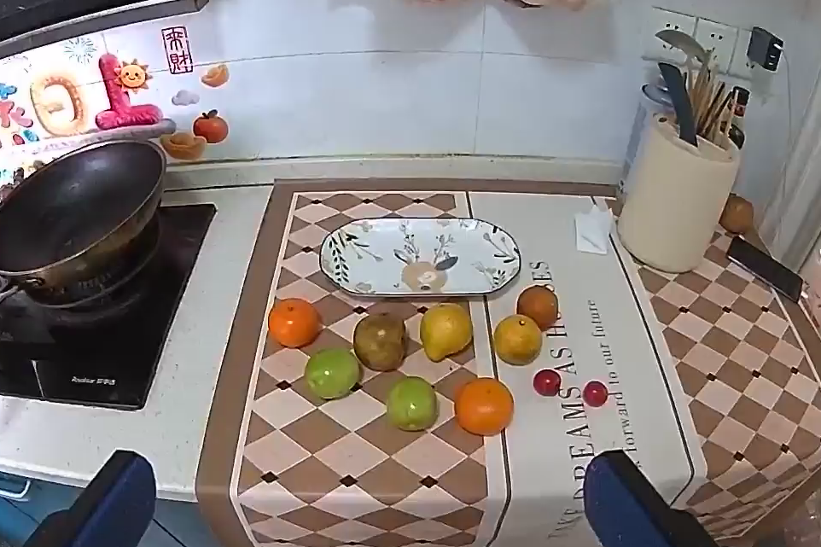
Drawing a vertical line through the wok at 75,215, how many of the brown pear at 381,341 and the wok at 75,215 lie strictly to its left in the picture: none or one?
A. one B. none
Answer: B
If the wok at 75,215 were slid straight toward the yellow pear at 446,330, would it move right or left across the image?
A. left B. right
Answer: B
Two boxes are each made to snugly fit one item, the empty oval plate at 421,256 or the brown pear at 381,341. Which box is made for the brown pear at 381,341, the bigger box or the smaller box?
A. the bigger box B. the smaller box
Answer: B
